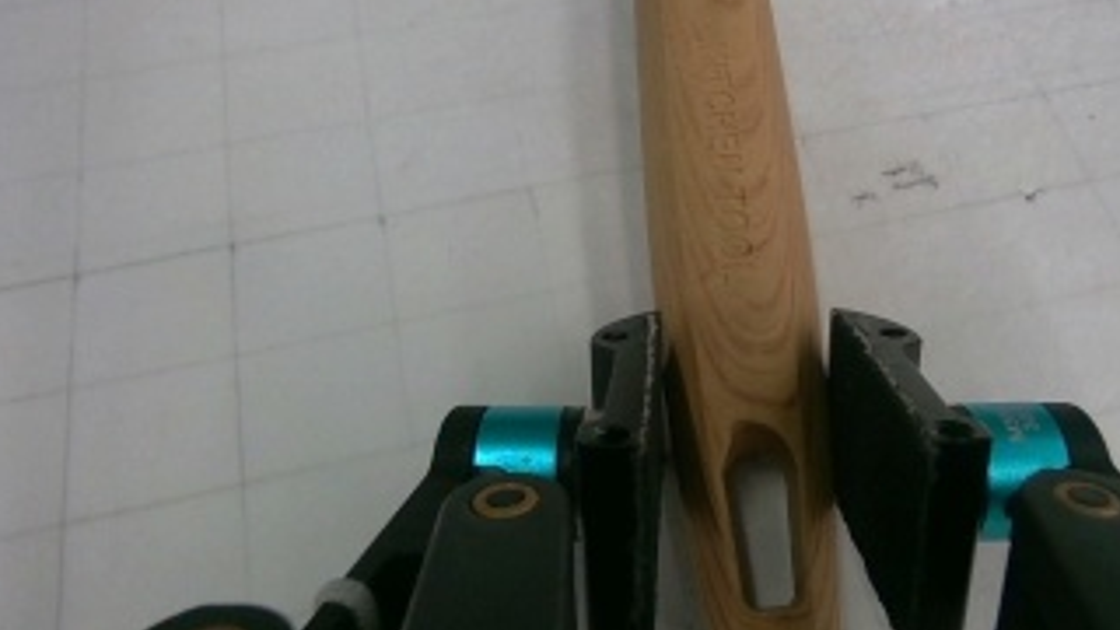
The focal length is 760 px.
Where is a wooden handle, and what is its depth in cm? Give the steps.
Position in the image: (726, 218)
Opposite edges: (660, 304), (813, 286)
Size in pixels = √((813 − 660)² + (304 − 286)²) = 154 px
Physical size ≈ 1.9 cm
Depth = focal length × physical size / size in pixels = 760 × 1.9 / 154 = 9.4 cm
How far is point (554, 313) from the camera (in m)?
0.119
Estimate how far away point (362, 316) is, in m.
0.118
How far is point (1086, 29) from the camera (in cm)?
14.6
